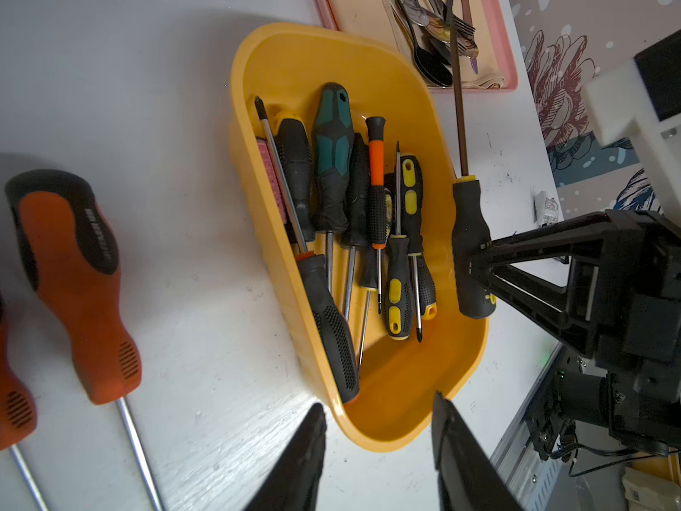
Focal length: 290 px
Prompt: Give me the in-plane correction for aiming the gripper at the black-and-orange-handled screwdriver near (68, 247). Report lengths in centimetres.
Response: You'd go 13.1 cm to the left and 3.5 cm up.

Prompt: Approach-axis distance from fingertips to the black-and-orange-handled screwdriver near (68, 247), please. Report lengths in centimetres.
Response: It's 4.6 cm.

